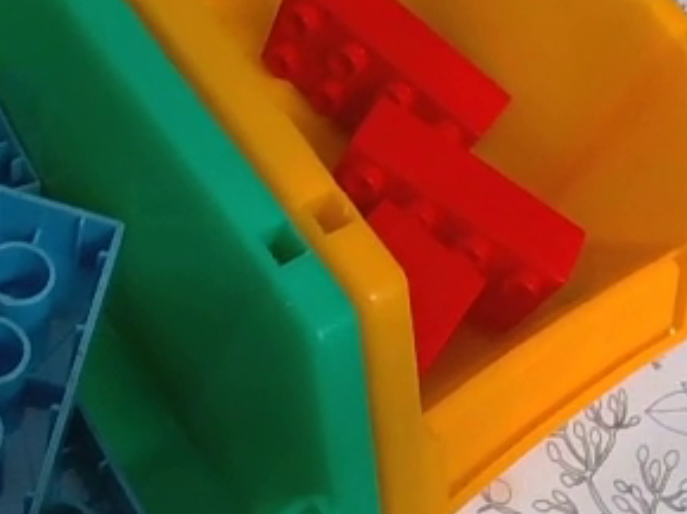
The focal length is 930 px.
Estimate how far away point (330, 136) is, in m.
0.259
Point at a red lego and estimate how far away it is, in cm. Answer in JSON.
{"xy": [344, 43], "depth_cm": 24.1}
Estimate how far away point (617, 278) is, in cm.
22.8
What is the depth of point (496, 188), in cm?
23.4
